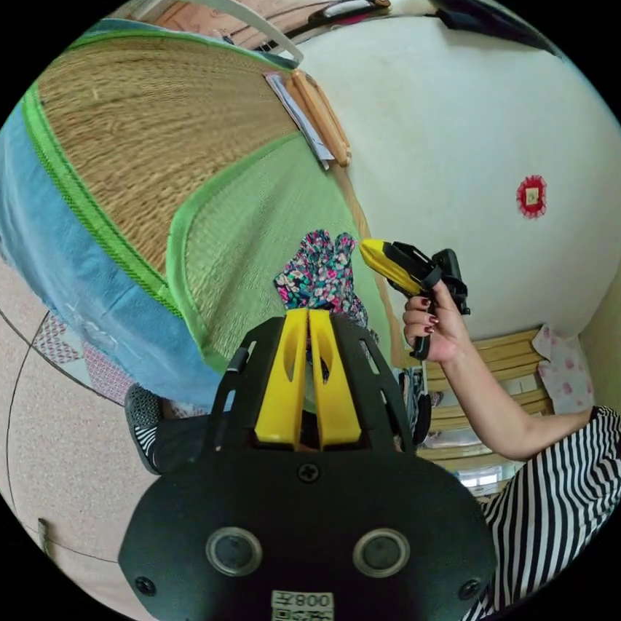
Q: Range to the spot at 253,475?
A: 4.4 centimeters.
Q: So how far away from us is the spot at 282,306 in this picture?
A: 39.7 centimeters.
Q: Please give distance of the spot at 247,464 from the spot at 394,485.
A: 4.2 centimeters.
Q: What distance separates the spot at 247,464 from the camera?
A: 4.6 centimeters.
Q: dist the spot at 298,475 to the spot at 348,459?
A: 1.5 centimeters.
